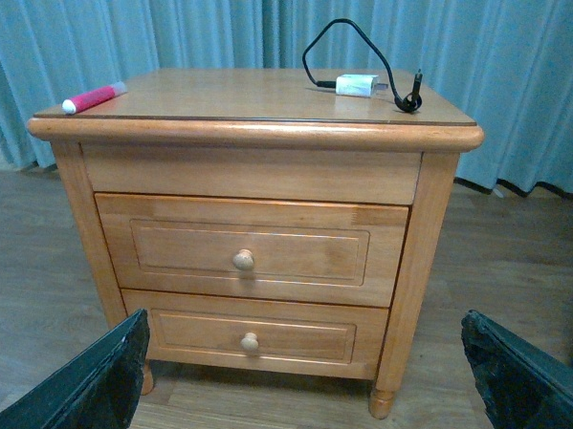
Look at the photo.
* **TCP lateral offset to the drawer @ (182, 250):** 0.121m to the left.
* **fingertips to the drawer @ (182, 250) along approach axis:** 0.346m.
